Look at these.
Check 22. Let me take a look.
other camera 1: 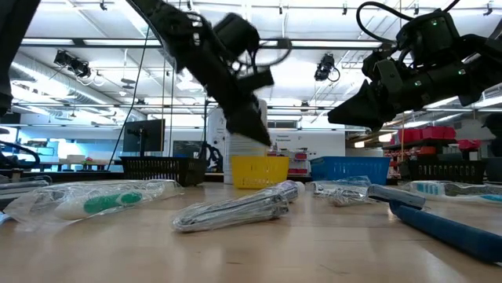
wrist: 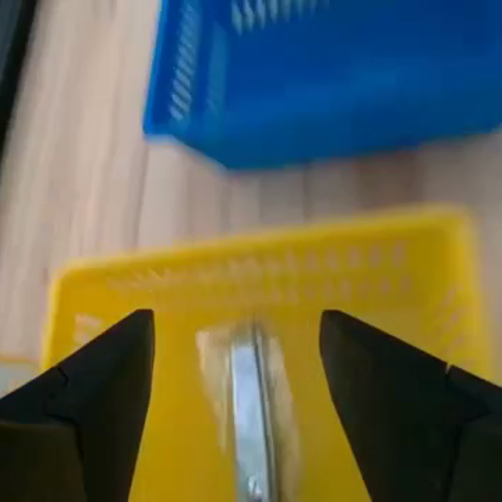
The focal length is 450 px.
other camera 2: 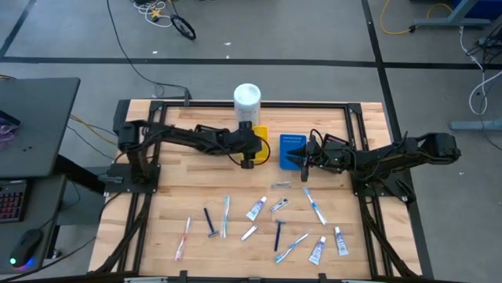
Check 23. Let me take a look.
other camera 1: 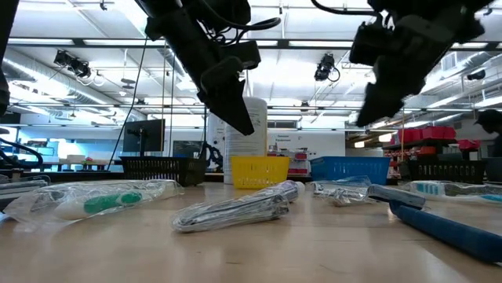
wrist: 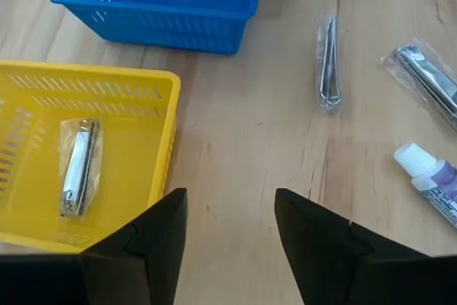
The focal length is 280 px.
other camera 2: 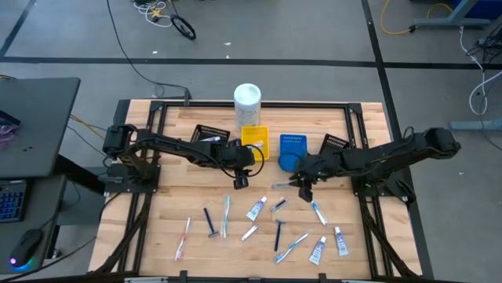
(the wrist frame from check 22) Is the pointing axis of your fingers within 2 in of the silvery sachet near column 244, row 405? no
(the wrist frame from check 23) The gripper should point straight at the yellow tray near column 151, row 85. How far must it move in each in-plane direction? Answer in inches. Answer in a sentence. The in-plane displacement between the gripper axis and the yellow tray near column 151, row 85 amounts to 1.9 in left and 1.5 in up.
